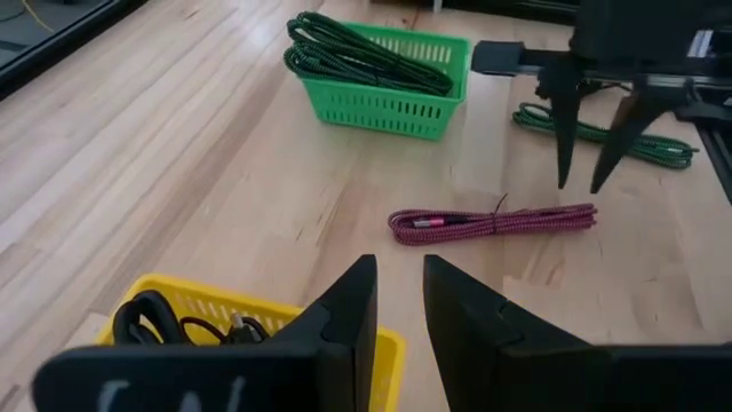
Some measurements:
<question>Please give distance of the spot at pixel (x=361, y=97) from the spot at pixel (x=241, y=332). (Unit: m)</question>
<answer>0.229 metres</answer>
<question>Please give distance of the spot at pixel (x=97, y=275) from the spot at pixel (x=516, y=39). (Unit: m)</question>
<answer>0.536 metres</answer>
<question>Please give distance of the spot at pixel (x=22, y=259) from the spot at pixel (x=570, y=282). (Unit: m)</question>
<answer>0.411 metres</answer>
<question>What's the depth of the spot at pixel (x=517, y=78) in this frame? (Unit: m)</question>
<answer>0.440 metres</answer>
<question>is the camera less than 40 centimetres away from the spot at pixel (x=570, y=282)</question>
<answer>Yes</answer>
